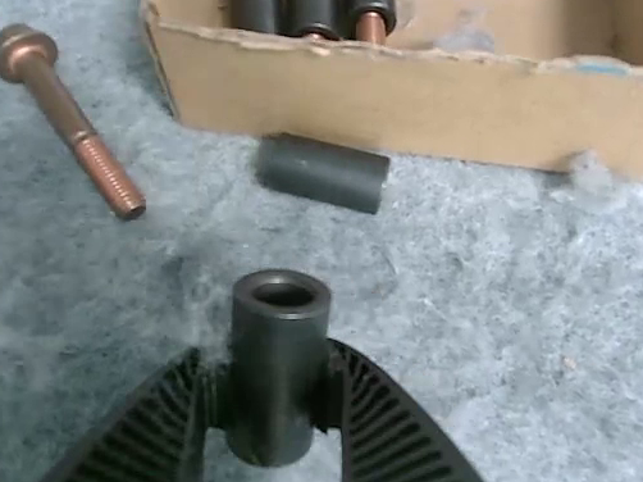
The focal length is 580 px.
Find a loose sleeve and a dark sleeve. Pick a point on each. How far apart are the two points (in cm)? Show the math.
Loose sleeve: pixel (324, 173), depth: about 16.6 cm
Dark sleeve: pixel (278, 350), depth: about 10.4 cm
Offset in the image plane: about 4.1 cm
Depth offset = 16.6 - 10.4 = 6.2 cm
Straight-line distance = sqrt(offset in the image plane^2 + depth offset^2) = sqrt(4.1^2 + 6.2^2) = 7.4 cm
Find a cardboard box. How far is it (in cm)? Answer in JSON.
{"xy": [418, 89], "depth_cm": 15.3}
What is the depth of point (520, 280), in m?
0.168
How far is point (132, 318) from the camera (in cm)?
15.9
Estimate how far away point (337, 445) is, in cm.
14.7
